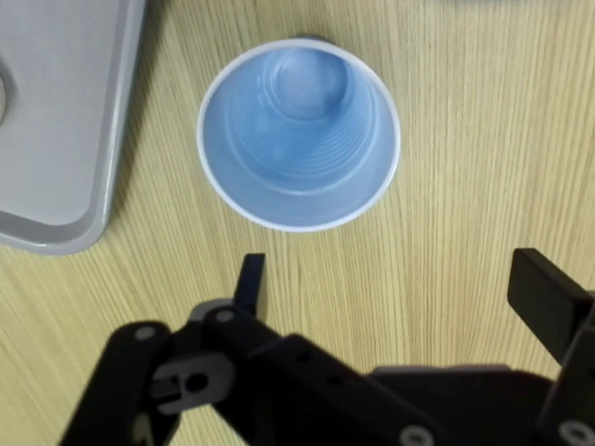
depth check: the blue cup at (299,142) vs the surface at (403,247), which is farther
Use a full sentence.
Between the surface at (403,247) and the blue cup at (299,142), the one that lies farther from the camera is the surface at (403,247).

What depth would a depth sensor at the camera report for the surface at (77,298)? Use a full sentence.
The camera sees the surface at (77,298) at a depth of 41.7 centimetres.

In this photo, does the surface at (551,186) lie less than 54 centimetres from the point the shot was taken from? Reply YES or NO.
YES

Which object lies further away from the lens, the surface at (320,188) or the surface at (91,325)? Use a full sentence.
Ranking the surface at (320,188) and the surface at (91,325) by depth, the farther comes out as the surface at (91,325).

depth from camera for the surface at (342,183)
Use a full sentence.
The distance from the camera to the surface at (342,183) is 24.5 centimetres.

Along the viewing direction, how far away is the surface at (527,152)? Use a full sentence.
From the lens, the surface at (527,152) is about 32.3 centimetres away.

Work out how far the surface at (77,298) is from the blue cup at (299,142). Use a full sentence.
The direct distance between the surface at (77,298) and the blue cup at (299,142) works out to 26.6 centimetres.

